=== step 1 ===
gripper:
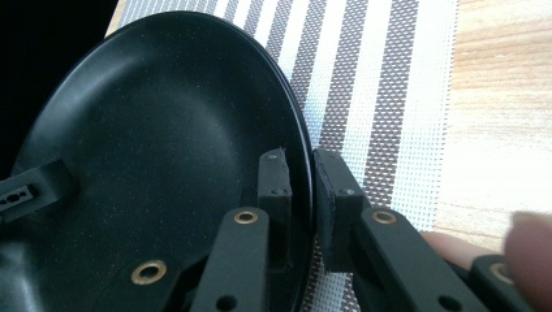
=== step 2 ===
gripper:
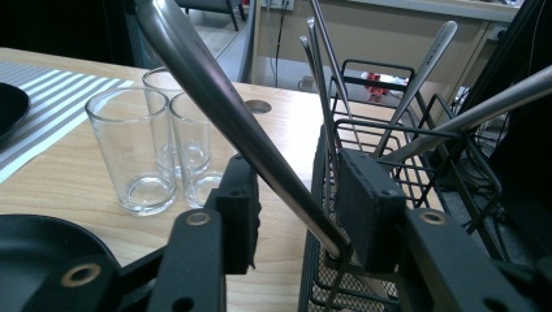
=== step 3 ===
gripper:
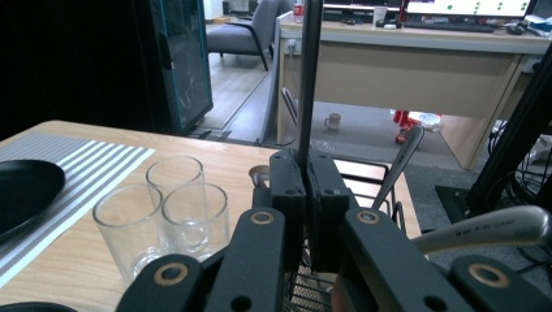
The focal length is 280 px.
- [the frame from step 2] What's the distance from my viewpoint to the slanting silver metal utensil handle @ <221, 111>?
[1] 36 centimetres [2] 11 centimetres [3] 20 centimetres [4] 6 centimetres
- [4] 6 centimetres
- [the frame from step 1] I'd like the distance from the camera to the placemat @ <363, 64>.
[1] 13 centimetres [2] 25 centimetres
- [1] 13 centimetres
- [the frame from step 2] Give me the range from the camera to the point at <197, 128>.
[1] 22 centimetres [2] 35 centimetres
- [1] 22 centimetres
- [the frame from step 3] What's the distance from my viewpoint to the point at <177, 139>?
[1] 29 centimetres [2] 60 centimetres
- [2] 60 centimetres
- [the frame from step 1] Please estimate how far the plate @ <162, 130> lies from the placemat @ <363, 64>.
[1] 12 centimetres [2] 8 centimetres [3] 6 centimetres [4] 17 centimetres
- [1] 12 centimetres
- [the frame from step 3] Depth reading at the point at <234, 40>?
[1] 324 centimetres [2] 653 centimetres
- [1] 324 centimetres
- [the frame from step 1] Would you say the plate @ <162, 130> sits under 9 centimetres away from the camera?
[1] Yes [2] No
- [2] No
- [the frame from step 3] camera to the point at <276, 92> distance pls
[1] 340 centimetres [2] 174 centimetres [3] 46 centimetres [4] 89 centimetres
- [2] 174 centimetres
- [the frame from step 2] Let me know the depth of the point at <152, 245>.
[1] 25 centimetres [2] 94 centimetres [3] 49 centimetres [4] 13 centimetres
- [1] 25 centimetres
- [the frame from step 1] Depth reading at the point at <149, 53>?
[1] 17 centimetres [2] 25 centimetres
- [1] 17 centimetres
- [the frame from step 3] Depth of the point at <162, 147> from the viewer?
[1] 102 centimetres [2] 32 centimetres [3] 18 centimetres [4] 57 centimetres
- [4] 57 centimetres
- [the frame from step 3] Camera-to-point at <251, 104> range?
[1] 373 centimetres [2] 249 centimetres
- [2] 249 centimetres
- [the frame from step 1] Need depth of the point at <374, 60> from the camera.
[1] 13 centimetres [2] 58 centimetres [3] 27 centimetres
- [1] 13 centimetres
